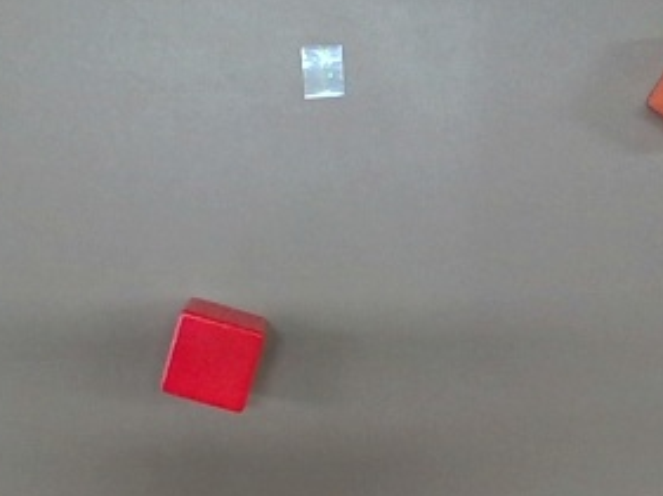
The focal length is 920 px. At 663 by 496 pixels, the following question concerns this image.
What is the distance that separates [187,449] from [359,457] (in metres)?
0.109

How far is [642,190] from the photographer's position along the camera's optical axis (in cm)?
56.8

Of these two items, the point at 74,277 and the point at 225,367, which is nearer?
the point at 225,367

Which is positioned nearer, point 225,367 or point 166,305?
point 225,367

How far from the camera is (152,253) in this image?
1.835 ft

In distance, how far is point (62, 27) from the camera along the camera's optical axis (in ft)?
1.783

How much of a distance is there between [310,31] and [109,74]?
122mm

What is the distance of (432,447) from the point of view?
578 millimetres

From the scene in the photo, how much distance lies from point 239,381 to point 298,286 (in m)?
0.077

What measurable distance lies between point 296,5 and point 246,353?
8.14 inches

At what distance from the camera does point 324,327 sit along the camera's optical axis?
56.8 cm

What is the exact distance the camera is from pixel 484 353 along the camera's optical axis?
22.59 inches

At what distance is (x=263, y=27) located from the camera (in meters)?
0.549

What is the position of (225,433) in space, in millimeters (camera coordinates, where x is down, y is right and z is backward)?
(117, -67, -572)

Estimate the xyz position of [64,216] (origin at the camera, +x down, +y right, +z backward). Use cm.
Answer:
(-1.9, -16.2, -55.5)

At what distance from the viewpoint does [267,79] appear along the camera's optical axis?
0.552 metres

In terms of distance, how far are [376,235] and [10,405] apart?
25.2 centimetres

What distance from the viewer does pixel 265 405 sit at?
571 mm

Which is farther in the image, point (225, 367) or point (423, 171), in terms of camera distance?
point (423, 171)

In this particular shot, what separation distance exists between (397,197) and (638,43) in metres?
0.171

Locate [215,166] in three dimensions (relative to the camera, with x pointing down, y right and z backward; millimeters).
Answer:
(-49, -70, -556)
